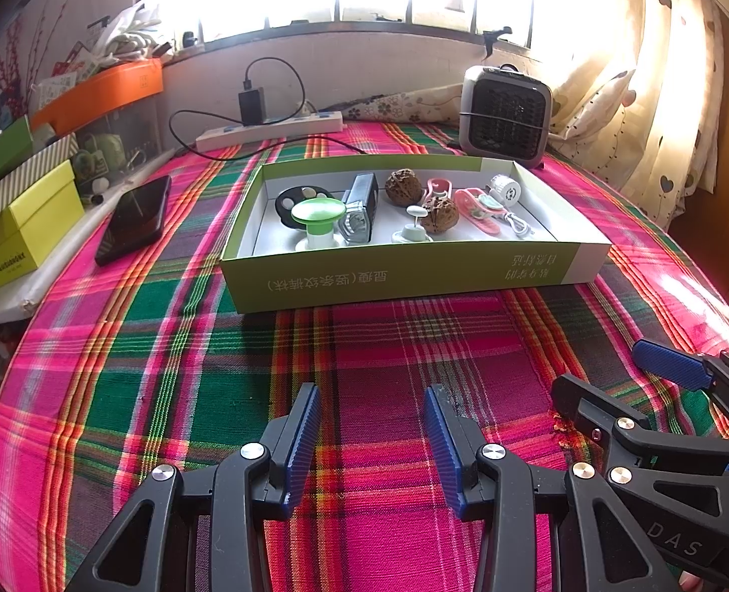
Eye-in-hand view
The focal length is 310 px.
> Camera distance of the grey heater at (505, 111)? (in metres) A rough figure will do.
0.31 metres from the camera.
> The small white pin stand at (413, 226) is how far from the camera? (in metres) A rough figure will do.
Approximately 0.18 metres.
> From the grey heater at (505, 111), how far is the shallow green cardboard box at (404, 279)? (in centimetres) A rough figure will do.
I'd say 31 centimetres.
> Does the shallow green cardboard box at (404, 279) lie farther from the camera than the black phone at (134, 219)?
No.
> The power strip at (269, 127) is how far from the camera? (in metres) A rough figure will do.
Roughly 0.44 metres from the viewpoint.
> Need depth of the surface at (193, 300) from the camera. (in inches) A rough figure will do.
7 inches.
